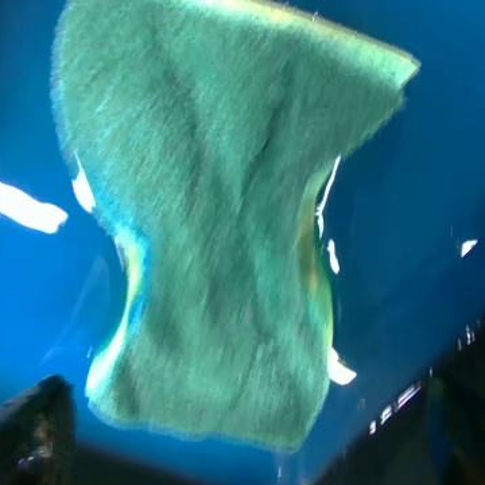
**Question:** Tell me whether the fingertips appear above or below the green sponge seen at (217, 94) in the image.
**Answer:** below

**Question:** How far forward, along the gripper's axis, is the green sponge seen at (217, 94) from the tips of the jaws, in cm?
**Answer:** 1.4 cm

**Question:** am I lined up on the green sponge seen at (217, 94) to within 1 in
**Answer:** no

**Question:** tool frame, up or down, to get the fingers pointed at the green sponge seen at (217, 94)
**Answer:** up

